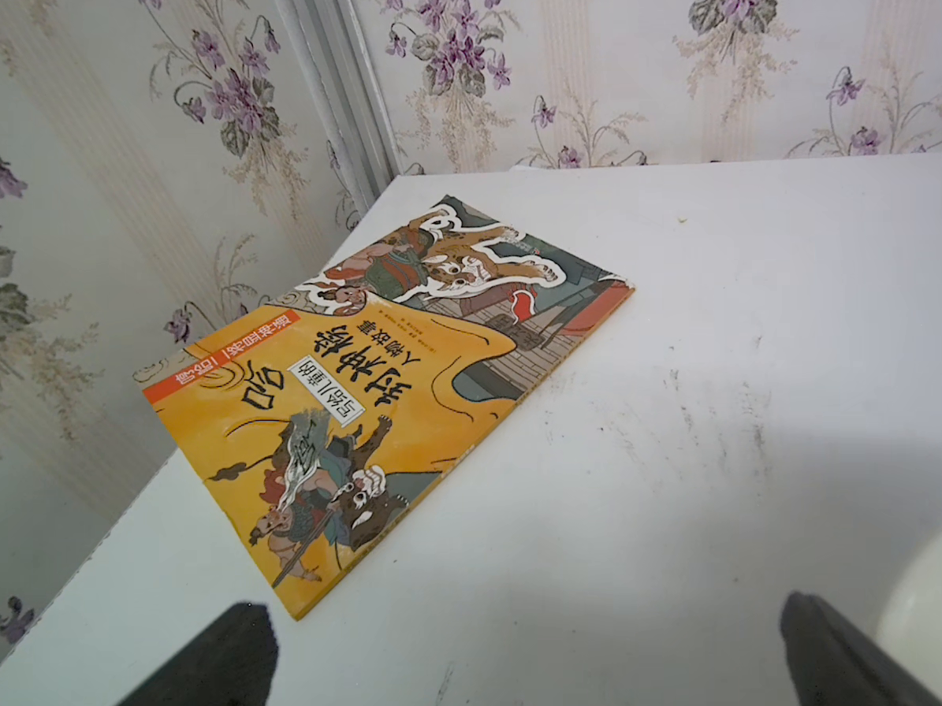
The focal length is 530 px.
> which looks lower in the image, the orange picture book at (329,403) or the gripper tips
the gripper tips
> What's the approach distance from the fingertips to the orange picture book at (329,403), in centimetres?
16.6 centimetres
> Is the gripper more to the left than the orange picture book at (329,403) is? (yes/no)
no
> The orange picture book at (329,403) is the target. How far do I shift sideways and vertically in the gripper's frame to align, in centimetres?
left by 10.3 centimetres, then down by 7.1 centimetres
